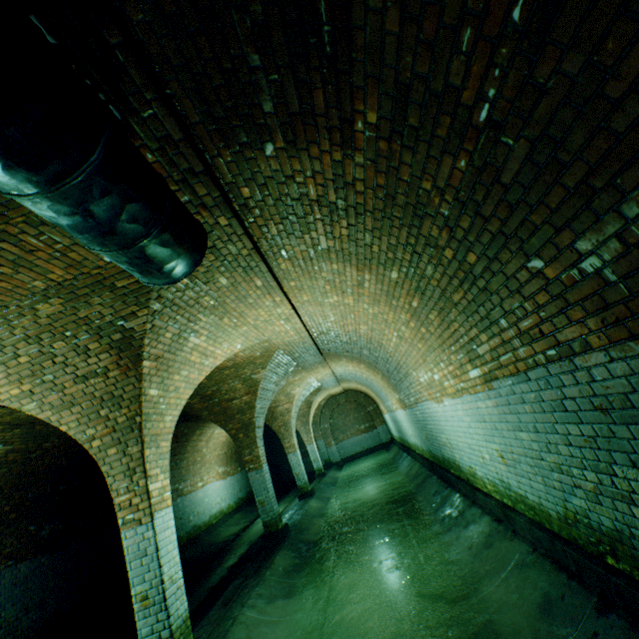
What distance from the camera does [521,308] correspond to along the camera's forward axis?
2.37 meters

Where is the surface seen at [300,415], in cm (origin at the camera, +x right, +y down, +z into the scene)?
(-113, 560, 1856)

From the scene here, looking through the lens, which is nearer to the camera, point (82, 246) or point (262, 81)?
point (262, 81)

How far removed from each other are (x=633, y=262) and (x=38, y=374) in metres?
5.78

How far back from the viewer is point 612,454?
2.13 metres

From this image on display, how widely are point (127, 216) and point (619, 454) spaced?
3.33 m

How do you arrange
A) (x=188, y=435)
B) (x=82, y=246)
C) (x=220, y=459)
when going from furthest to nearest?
(x=220, y=459), (x=188, y=435), (x=82, y=246)

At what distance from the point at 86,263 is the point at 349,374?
13146 mm

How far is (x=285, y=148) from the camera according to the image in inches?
101

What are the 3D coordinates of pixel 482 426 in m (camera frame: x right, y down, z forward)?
(2.18, 1.43, 4.26)

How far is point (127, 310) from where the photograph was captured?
386 centimetres

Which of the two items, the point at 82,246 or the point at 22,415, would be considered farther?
the point at 22,415

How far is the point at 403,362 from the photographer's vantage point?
7078mm

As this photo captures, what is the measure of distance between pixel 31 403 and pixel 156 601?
3.03 metres

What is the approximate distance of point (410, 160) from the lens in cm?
223

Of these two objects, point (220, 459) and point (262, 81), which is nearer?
point (262, 81)

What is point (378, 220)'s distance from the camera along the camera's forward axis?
121 inches

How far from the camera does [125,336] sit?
160 inches

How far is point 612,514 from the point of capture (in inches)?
93.5

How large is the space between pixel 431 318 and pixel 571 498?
2194 millimetres

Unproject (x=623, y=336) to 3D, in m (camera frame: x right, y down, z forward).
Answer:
(1.60, 0.09, 1.68)

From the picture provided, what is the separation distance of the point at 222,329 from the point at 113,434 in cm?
216

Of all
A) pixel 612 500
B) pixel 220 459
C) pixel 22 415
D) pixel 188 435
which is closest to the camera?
pixel 612 500
